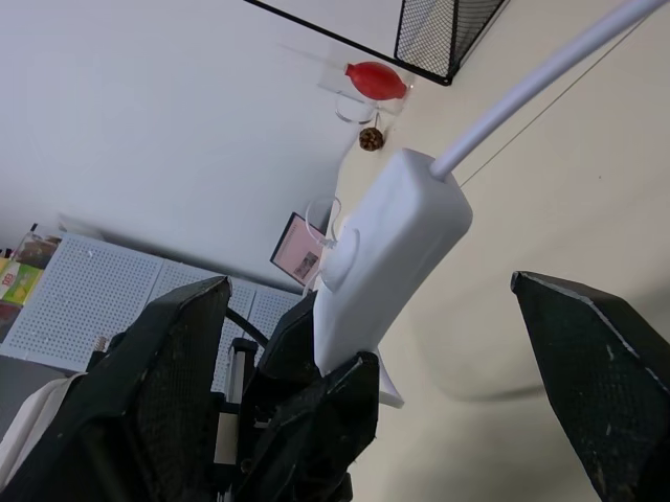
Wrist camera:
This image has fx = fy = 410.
How far back from the lens is the spot at x=610, y=17?
A) 0.012 m B) 0.066 m C) 0.037 m D) 0.021 m
B) 0.066 m
I need the actual distance from the spot at x=655, y=272 to the spot at x=50, y=405, not the on-screen one.
A) 0.045 m B) 0.099 m C) 0.216 m D) 0.021 m
C) 0.216 m
Tell me how far into the scene the spot at x=478, y=73 sits, measured from the camera.
A) 0.140 m B) 0.637 m C) 0.232 m D) 0.384 m
D) 0.384 m
